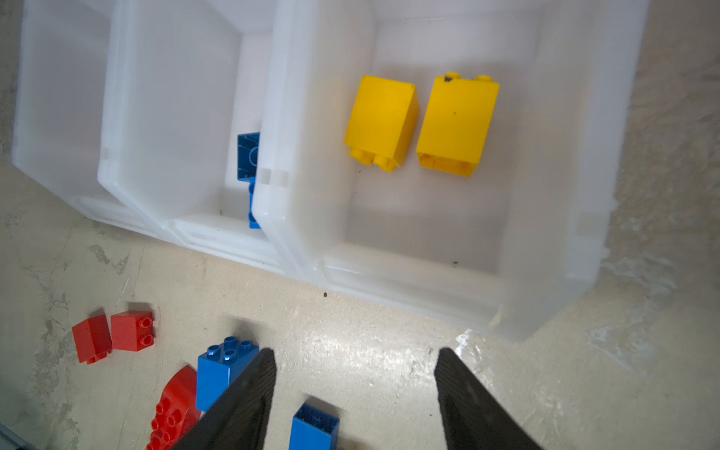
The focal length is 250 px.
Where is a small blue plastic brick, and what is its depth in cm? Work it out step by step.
Position in the image: (314, 426)
Opposite edges: (291, 425), (338, 430)
Apparent size = sqrt((338 - 291)**2 + (430 - 425)**2) = 47 px
Actual size ~ 3.4 cm
Depth = focal length * actual size / apparent size = 250 * 3.4 / 47 = 18.1 cm
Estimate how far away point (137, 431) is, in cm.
26.8
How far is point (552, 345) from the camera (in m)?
0.147
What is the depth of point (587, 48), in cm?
8.3
